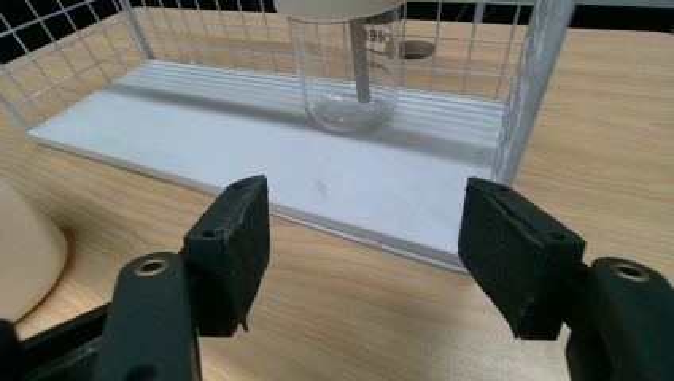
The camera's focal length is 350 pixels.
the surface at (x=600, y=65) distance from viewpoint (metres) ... 0.317
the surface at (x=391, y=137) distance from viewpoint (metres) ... 0.249
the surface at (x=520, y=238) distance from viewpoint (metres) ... 0.076
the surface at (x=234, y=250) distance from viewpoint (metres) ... 0.074
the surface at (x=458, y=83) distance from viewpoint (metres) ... 0.321
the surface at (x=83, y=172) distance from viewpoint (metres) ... 0.290
